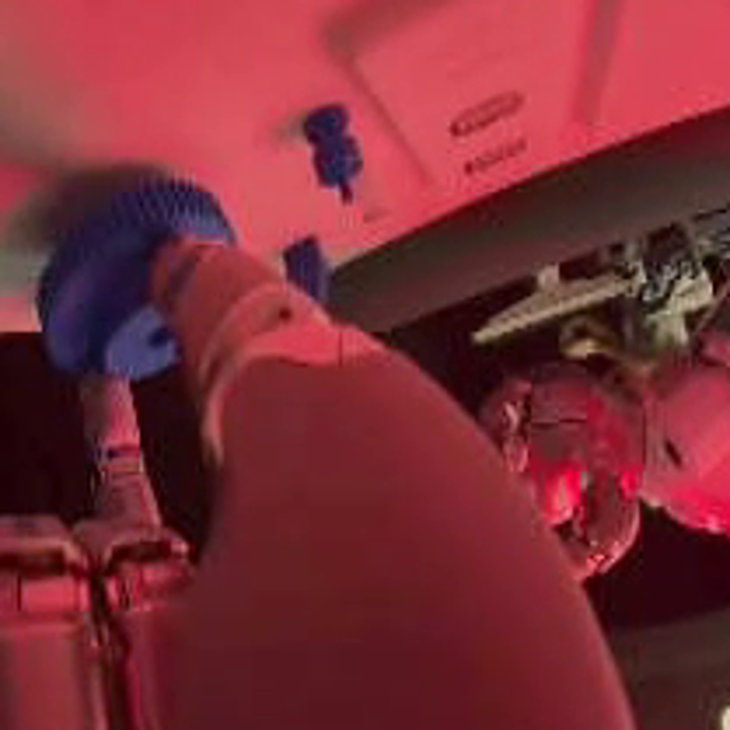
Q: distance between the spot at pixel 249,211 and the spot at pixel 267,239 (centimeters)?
Roughly 3.3 cm

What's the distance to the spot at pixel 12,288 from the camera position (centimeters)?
Roughly 13.0 cm

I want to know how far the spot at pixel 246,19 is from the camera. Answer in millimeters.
Roughly 83 mm

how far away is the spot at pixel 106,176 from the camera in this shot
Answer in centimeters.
Roughly 10.8 cm

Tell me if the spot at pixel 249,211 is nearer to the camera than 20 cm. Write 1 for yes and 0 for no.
1

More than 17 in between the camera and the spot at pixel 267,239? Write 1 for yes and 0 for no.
0

